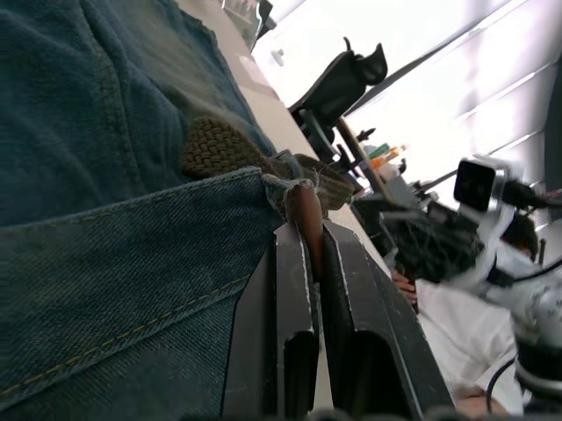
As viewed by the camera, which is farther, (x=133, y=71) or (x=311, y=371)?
(x=133, y=71)

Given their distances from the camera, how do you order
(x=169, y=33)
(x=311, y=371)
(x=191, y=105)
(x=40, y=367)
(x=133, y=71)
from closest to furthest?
(x=311, y=371), (x=40, y=367), (x=133, y=71), (x=191, y=105), (x=169, y=33)

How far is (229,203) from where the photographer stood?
5.60 inches

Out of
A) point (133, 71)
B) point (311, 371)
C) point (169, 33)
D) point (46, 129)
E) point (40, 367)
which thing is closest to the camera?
point (311, 371)

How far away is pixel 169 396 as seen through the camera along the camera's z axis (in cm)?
11.4

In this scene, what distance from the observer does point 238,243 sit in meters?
0.137

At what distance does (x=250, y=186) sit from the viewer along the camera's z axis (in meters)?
0.152

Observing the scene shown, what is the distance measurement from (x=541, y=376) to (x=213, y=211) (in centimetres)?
37.1

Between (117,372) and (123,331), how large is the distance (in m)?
0.011

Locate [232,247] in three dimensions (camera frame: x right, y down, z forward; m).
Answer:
(-0.019, 0.014, 0.135)

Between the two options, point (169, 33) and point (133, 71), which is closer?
point (133, 71)

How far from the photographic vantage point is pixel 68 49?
174 millimetres

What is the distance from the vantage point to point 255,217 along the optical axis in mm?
146

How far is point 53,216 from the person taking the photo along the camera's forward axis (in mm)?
117

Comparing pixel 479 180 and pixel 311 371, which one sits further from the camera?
pixel 479 180

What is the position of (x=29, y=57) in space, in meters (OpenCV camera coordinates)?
(-0.113, -0.069, 0.153)

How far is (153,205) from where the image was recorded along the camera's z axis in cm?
12.9

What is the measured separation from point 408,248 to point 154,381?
0.244 meters

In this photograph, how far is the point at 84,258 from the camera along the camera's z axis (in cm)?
10.8

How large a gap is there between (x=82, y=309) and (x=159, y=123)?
0.460 feet

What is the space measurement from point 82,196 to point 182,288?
54 millimetres

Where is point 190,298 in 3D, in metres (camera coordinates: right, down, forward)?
(-0.033, 0.032, 0.126)
